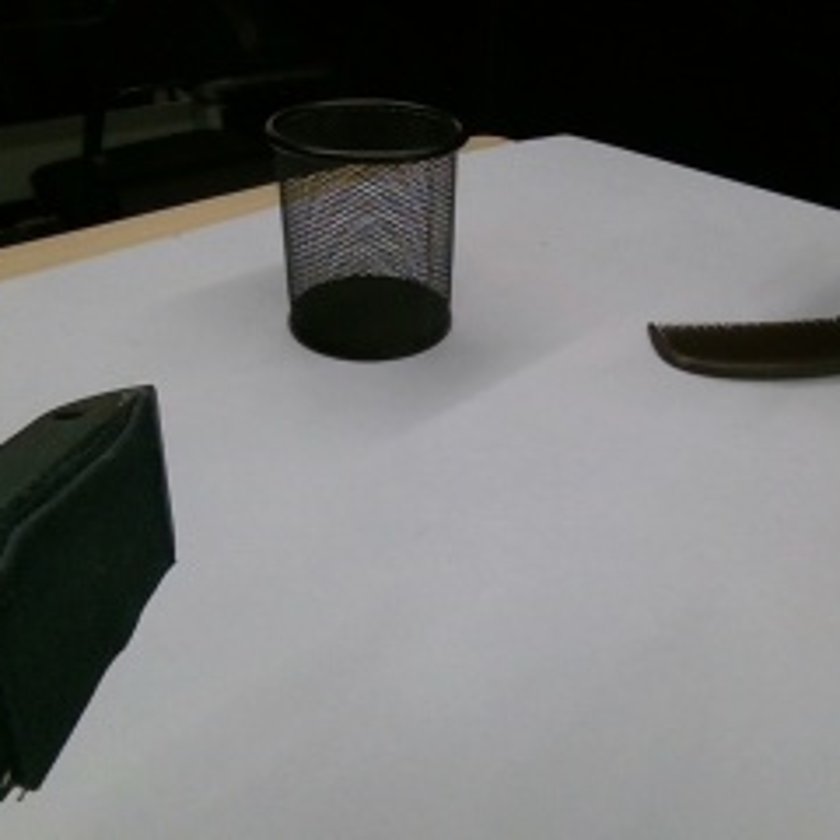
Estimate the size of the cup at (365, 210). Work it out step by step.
True span: about 12.5 cm
Edge pixels: (365, 99), (365, 358)
Span in pixels = 358 - 99 = 259 px
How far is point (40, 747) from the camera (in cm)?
6.9
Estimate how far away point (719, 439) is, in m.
0.324
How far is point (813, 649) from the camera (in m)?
0.236
